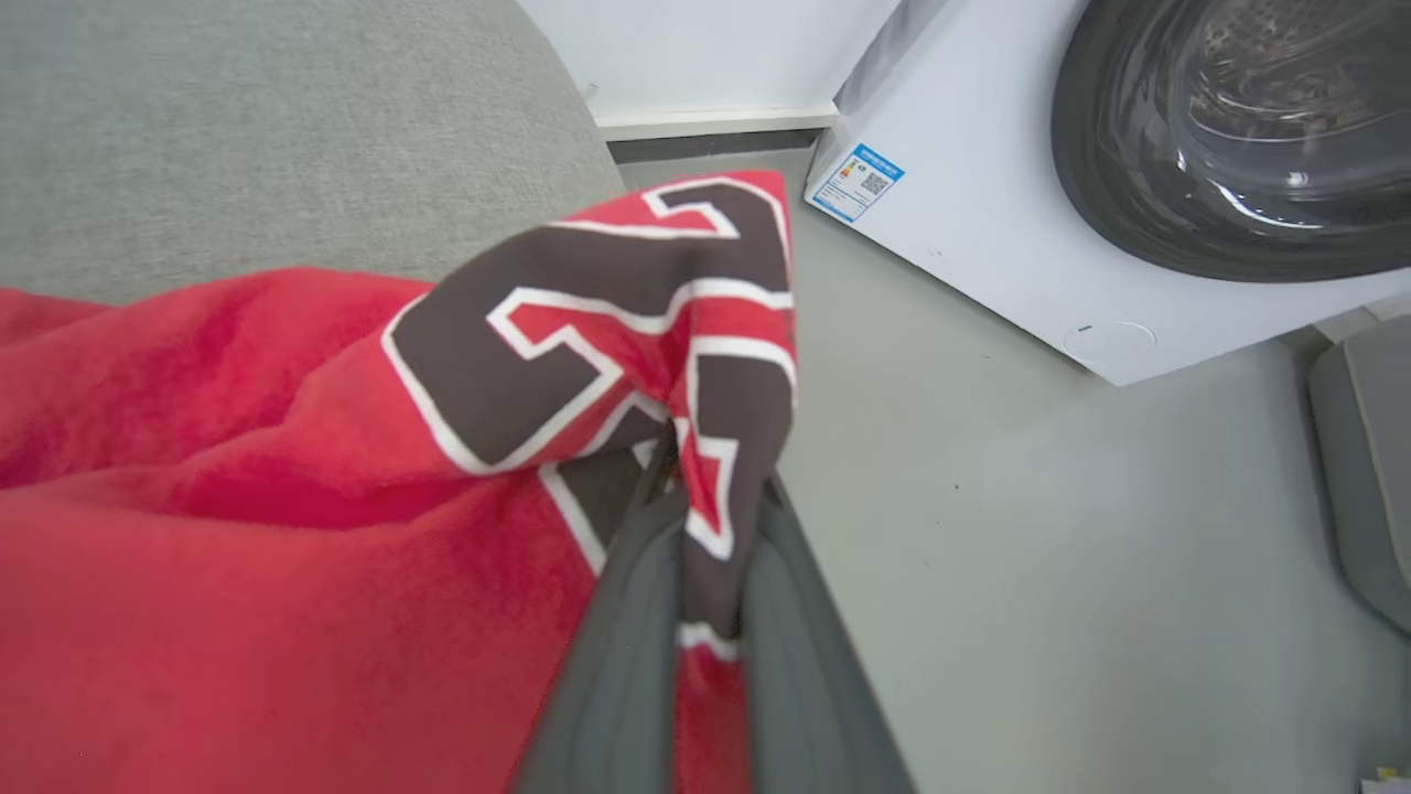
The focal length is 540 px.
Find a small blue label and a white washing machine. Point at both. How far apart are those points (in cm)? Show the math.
Small blue label: pixel (864, 178), depth ≈ 67.6 cm
White washing machine: pixel (1124, 161), depth ≈ 53.1 cm
Offset across the image ≈ 22.6 cm
Depth offset = 67.6 - 53.1 = 14.5 cm
Total distance = sqrt(offset across the image^2 + depth offset^2) = sqrt(22.6^2 + 14.5^2) = 26.9 cm
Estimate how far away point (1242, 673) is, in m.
0.754
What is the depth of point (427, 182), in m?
0.192
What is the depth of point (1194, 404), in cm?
94.9
